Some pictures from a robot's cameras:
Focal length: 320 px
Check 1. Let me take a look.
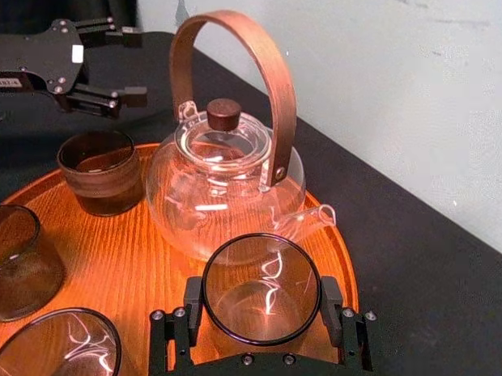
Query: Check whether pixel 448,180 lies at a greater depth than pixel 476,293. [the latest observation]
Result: yes
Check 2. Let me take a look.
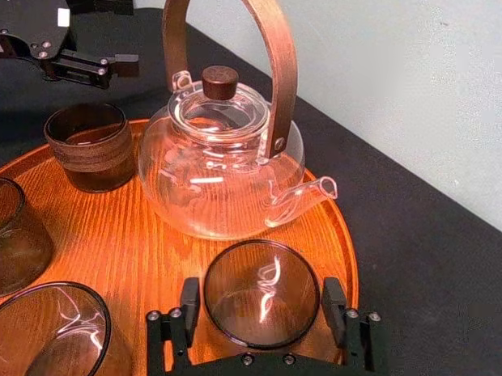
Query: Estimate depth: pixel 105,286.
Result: 23.8 centimeters
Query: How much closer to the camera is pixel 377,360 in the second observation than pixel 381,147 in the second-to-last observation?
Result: 24.8 centimeters
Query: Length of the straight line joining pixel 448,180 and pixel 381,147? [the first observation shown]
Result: 8.3 centimeters
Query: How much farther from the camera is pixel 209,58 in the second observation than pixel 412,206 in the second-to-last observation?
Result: 19.4 centimeters
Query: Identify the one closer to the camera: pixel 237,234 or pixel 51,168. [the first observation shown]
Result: pixel 237,234
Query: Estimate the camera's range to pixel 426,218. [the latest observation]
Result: 30.8 centimeters
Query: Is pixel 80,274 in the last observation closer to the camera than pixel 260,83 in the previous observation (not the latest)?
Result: yes
